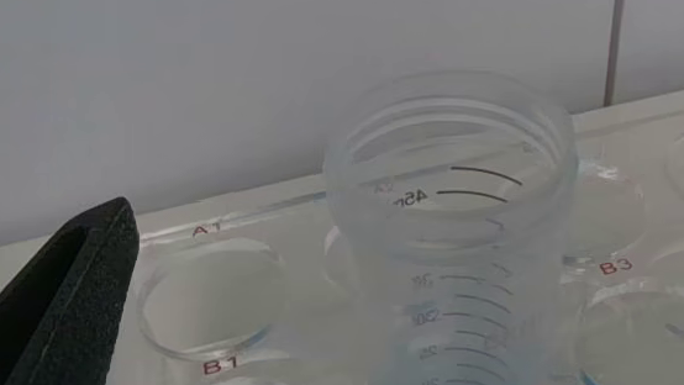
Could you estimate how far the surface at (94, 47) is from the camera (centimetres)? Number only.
24.7
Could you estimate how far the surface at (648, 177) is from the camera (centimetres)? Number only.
20.6
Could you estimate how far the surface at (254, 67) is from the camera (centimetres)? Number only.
26.1
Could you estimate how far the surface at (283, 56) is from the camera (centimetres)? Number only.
26.0
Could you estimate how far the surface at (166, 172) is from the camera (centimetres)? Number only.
27.7
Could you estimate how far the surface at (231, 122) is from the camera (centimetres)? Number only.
27.1
